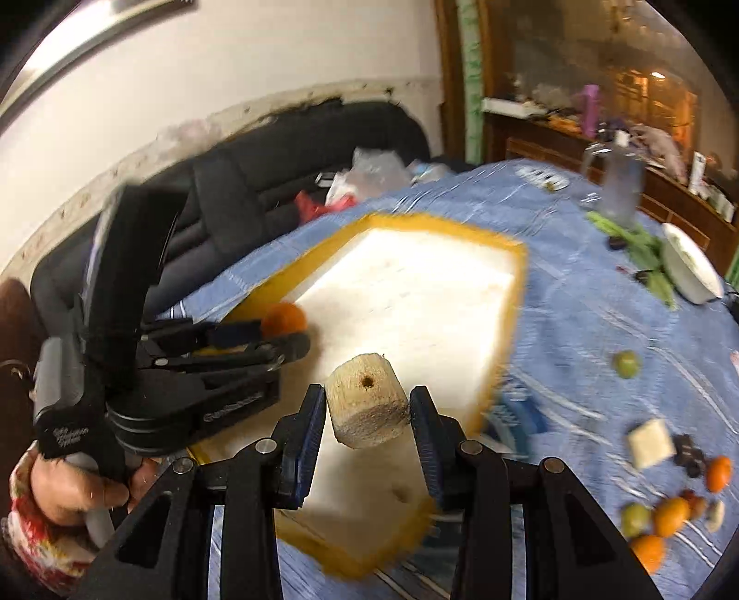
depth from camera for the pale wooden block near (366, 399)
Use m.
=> 0.102 m.
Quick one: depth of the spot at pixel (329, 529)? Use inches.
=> 5.1 in.
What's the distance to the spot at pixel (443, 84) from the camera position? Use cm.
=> 103.1 cm.
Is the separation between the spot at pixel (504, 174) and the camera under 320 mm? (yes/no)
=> No.
